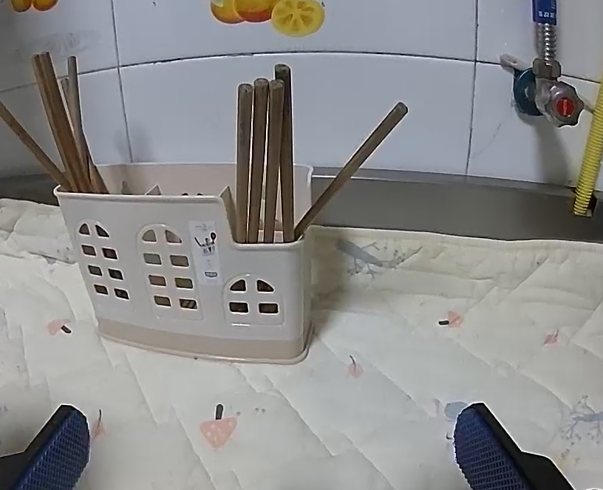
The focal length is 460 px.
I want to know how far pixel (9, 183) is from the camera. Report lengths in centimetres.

44.3 centimetres

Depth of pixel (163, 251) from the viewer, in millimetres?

313 millimetres

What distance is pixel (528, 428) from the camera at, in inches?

11.0 inches

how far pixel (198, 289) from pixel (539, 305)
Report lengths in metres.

0.310 metres

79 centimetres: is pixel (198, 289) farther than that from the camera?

Nope

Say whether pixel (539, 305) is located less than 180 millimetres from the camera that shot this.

Nope

